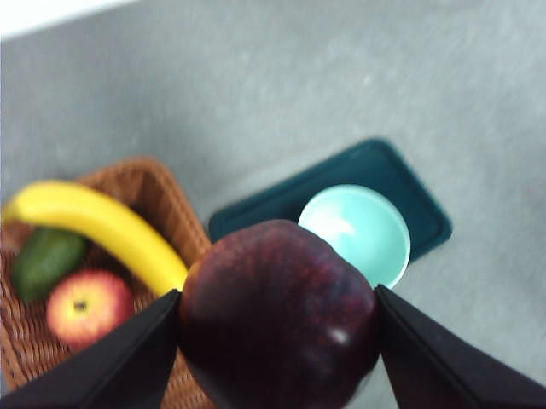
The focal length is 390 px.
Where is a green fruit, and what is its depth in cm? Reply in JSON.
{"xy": [45, 259], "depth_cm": 35.4}
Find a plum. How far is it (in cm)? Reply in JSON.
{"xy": [280, 315], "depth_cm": 9.3}
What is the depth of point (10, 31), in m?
0.514
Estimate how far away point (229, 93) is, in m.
0.521
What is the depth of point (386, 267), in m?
0.418
